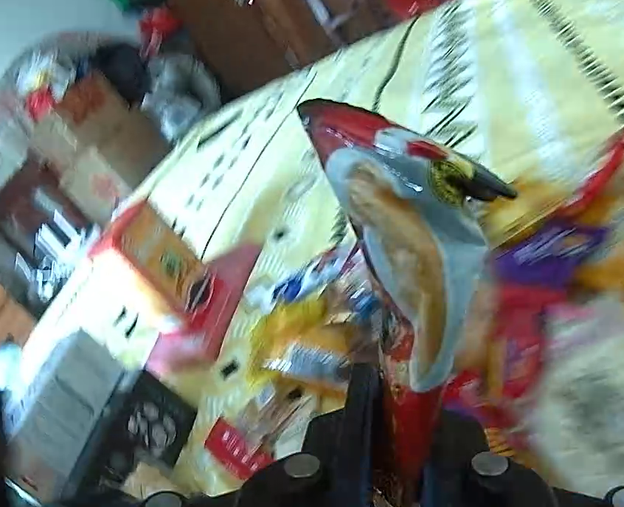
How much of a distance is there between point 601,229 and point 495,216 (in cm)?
7.2

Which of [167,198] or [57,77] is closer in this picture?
[167,198]

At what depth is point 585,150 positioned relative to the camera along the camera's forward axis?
0.34 m

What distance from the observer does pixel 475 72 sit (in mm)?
585

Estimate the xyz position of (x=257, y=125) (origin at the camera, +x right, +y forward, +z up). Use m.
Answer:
(-0.136, 1.040, 0.300)

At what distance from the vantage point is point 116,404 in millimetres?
350

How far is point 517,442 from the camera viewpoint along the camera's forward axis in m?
0.19

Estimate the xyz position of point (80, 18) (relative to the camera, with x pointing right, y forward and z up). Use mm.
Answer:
(-1420, 2153, 1342)

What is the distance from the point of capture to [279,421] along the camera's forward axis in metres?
0.31

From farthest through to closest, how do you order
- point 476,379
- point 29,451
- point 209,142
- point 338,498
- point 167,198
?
point 209,142 → point 167,198 → point 29,451 → point 476,379 → point 338,498

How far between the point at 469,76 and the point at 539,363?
50.8 cm

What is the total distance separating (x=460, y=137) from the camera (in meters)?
0.48

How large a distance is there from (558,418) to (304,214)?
0.42m

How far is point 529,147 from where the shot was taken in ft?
1.27

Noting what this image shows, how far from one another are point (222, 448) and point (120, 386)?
0.11 metres

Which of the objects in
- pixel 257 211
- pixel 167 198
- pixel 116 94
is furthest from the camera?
pixel 116 94

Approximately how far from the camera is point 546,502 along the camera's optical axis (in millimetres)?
59

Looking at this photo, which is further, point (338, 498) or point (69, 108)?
point (69, 108)

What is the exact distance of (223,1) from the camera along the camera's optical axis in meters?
2.25

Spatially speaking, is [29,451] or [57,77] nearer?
[29,451]

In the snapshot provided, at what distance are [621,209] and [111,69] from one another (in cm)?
227.4

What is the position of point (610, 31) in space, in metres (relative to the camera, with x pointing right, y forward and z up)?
(0.362, 0.432, 0.290)

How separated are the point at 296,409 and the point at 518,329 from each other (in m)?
0.17
